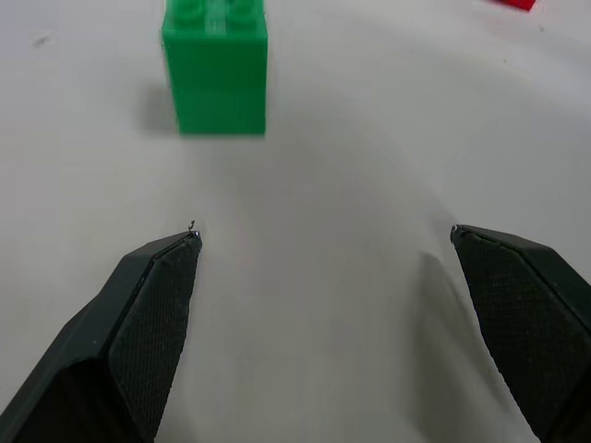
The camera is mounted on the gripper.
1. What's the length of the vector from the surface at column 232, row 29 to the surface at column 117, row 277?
7 centimetres.
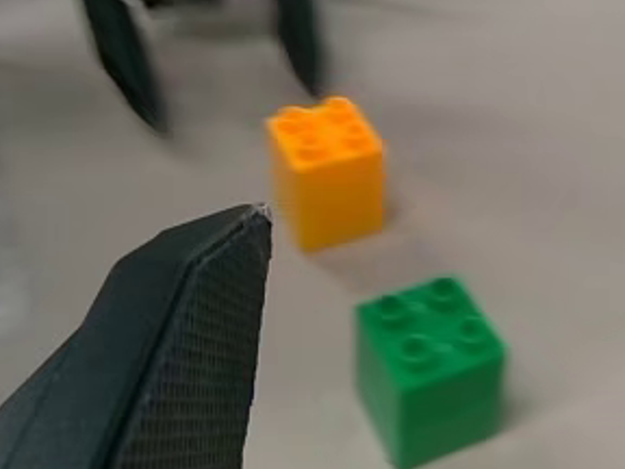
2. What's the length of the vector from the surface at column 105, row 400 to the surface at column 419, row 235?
23 centimetres.
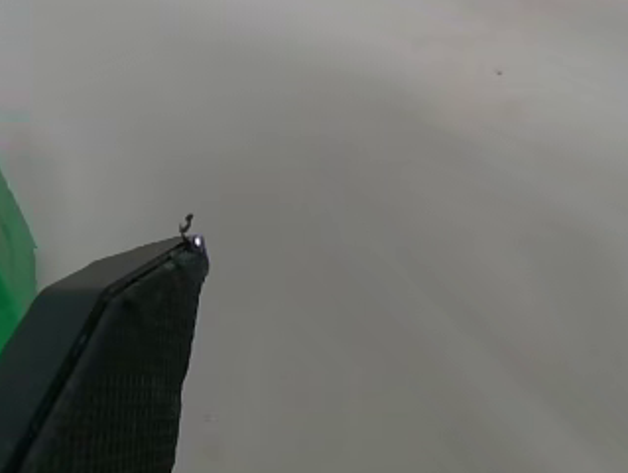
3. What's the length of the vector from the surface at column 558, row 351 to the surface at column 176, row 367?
9 centimetres.
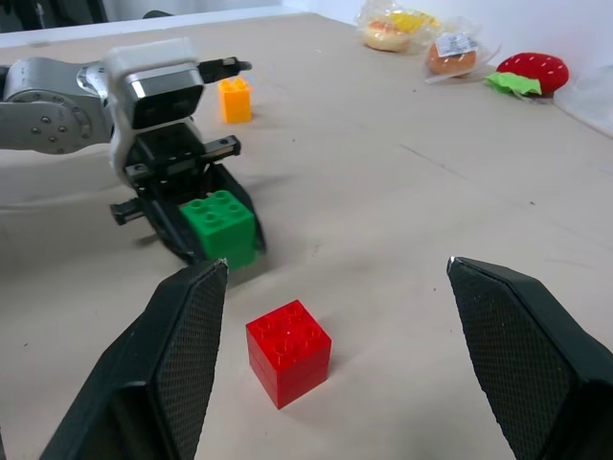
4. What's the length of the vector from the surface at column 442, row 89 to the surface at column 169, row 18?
64 centimetres.
